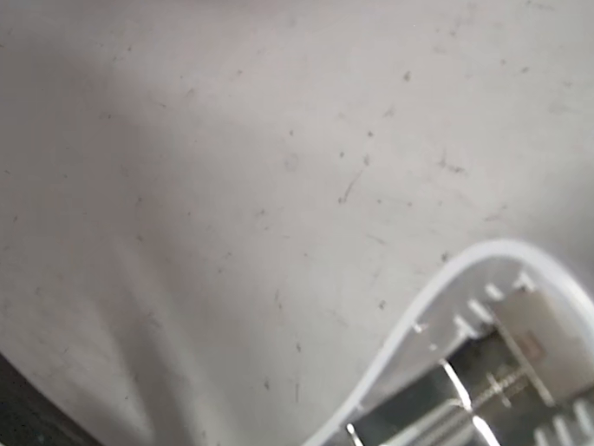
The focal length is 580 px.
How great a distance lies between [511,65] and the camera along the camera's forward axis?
0.115 metres

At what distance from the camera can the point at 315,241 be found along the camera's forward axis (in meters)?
0.125

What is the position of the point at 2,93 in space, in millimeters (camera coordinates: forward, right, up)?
(192, -94, 38)

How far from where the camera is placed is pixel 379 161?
0.401 ft

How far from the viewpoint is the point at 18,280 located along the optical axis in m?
0.168

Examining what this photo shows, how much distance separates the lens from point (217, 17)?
0.154 m

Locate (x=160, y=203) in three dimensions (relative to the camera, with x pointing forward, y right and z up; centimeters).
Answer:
(14.9, -3.4, 0.4)

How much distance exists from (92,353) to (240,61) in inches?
3.10

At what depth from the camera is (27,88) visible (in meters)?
0.186

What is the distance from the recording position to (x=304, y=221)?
0.418ft

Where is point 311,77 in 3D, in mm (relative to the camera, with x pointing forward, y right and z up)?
(135, 3, 30)

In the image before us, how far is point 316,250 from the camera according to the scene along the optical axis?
0.408 ft

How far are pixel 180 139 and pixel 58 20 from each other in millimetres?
69

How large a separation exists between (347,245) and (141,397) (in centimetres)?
6.2

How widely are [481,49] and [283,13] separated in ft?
0.162

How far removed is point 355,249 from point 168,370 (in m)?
0.053

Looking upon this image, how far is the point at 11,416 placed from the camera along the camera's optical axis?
0.349ft

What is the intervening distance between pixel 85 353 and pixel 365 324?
0.078m
